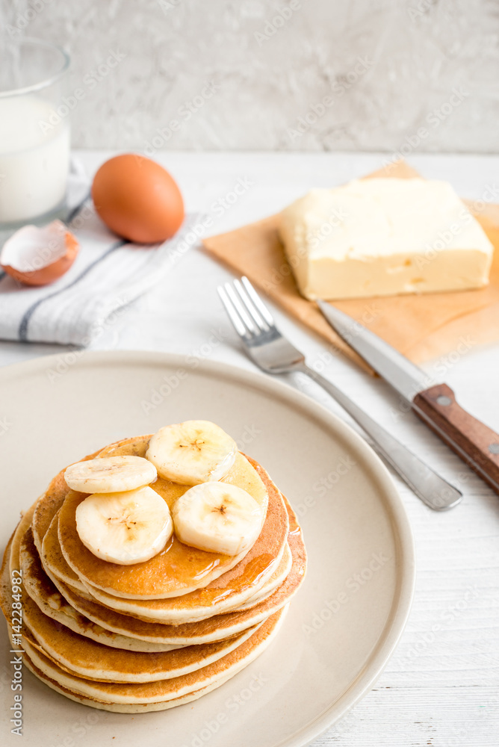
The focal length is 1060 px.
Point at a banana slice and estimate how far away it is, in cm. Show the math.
Location: (125, 525)
Opposite edges: (76, 525), (172, 524)
Span in pixels = √((172 - 76)² + (525 - 524)²) = 96 px
Real span ≈ 3.3 cm
Distance = focal length · real span / span in pixels = 1060 · 3.3 / 96 = 36.4 cm
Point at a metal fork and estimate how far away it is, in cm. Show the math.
Location: (293, 362)
Opposite edges: (219, 290), (450, 506)
Span in pixels = √((450 - 219)² + (506 - 290)²) = 316 px
Real span ≈ 15.1 cm
Distance = focal length · real span / span in pixels = 1060 · 15.1 / 316 = 50.7 cm
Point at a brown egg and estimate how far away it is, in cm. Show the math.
Location: (137, 199)
Opposite edges: (101, 166), (175, 231)
Span in pixels = √((175 - 101)² + (231 - 166)²) = 98 px
Real span ≈ 5.4 cm
Distance = focal length · real span / span in pixels = 1060 · 5.4 / 98 = 58.4 cm
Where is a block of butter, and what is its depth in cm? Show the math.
Location: (384, 240)
Opposite edges: (281, 238), (491, 244)
Span in pixels = √((491 - 281)² + (244 - 238)²) = 210 px
Real span ≈ 11.2 cm
Distance = focal length · real span / span in pixels = 1060 · 11.2 / 210 = 56.5 cm
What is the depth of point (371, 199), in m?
0.590
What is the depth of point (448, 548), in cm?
42.7
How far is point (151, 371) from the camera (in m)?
0.464
